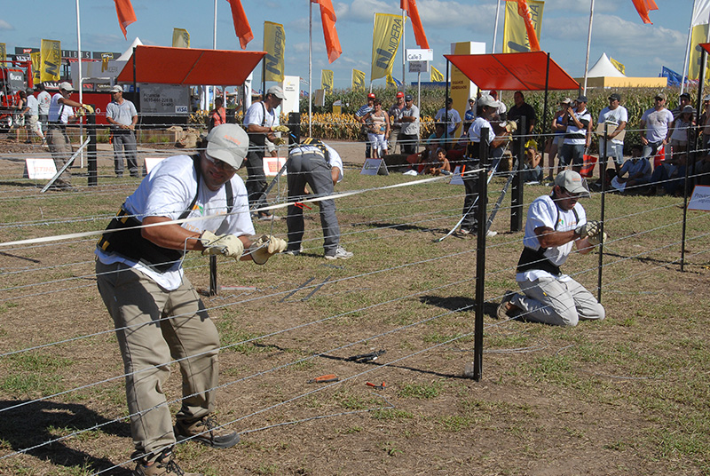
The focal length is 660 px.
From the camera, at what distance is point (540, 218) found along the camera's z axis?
5641mm

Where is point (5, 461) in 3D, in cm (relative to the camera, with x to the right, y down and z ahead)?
(-180, 115, 340)

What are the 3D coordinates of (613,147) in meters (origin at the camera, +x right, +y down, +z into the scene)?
(5.97, -2.08, 15.19)

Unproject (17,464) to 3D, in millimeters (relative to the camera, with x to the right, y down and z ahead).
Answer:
(-1731, 1158, 3377)

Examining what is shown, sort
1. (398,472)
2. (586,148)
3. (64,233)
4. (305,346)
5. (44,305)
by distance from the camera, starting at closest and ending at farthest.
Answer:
(398,472) → (305,346) → (44,305) → (64,233) → (586,148)

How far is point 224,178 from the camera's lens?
10.6 feet

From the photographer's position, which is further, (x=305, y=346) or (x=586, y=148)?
(x=586, y=148)

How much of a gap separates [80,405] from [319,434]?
153cm

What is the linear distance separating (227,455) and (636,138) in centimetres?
2186

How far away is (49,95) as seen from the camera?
66.6 feet

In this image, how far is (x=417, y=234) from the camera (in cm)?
977

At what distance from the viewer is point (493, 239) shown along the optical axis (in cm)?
940

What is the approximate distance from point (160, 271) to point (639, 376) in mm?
3384

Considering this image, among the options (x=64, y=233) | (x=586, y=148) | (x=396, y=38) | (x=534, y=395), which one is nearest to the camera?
(x=534, y=395)

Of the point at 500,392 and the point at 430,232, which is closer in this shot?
the point at 500,392

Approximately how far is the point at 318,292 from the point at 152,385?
3.56 meters

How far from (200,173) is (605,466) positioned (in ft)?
8.54

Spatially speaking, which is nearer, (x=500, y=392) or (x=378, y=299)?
(x=500, y=392)

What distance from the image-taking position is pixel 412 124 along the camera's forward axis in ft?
62.7

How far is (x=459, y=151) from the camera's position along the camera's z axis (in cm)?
1580

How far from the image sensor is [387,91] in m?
41.8

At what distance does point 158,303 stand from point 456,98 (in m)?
19.4

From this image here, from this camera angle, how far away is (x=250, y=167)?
10312 mm
